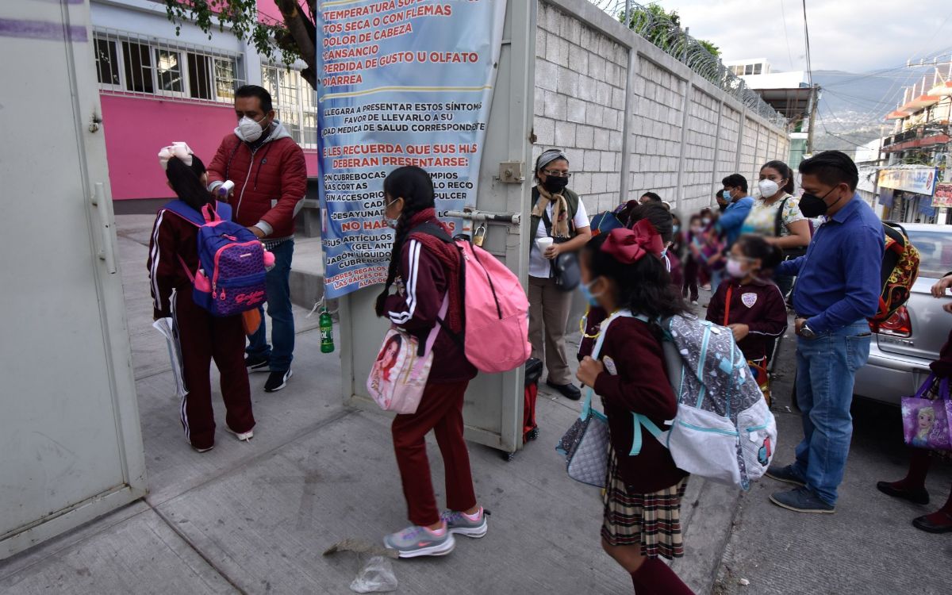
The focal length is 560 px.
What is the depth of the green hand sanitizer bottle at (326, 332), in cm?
468.0
